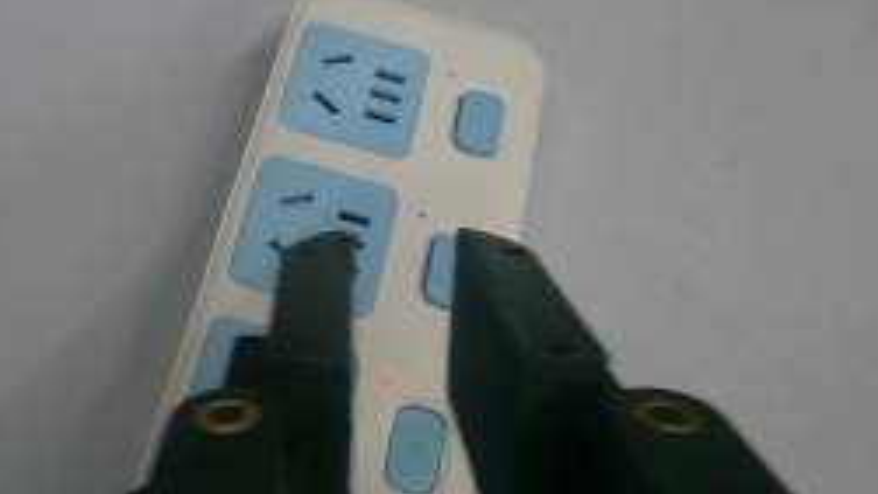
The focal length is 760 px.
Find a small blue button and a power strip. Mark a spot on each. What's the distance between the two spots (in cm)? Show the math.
Small blue button: pixel (418, 436), depth ≈ 16.4 cm
Power strip: pixel (397, 124), depth ≈ 19.3 cm
Offset across the image ≈ 7.2 cm
Depth offset = 19.3 − 16.4 = 2.9 cm
Distance = √(offset across the image² + depth offset²) = √(7.2² + 2.9²) = 7.8 cm
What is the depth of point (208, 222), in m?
0.21
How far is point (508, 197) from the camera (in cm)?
19.0
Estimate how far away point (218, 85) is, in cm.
22.5
